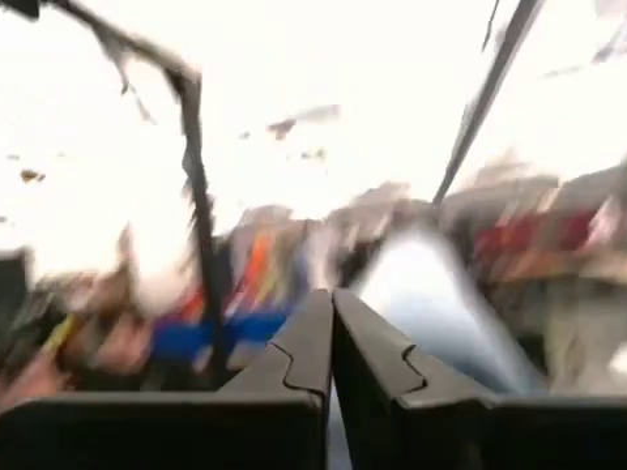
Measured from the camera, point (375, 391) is 6.7 cm away.
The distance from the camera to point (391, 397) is 6.1 cm.
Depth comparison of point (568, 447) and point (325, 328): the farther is point (325, 328).
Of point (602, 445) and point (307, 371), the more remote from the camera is point (307, 371).
